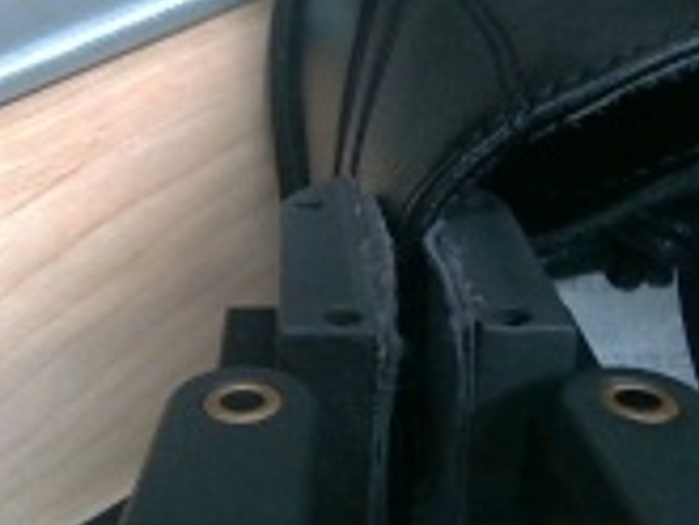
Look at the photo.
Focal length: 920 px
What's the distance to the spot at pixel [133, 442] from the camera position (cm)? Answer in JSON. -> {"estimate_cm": 16.9}
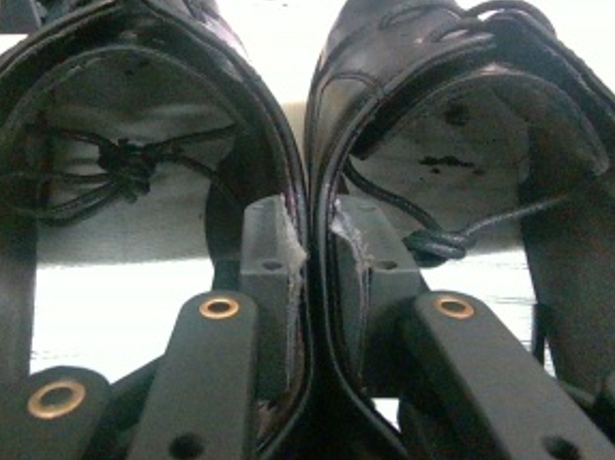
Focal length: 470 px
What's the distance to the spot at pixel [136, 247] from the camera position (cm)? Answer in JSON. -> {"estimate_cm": 20.3}
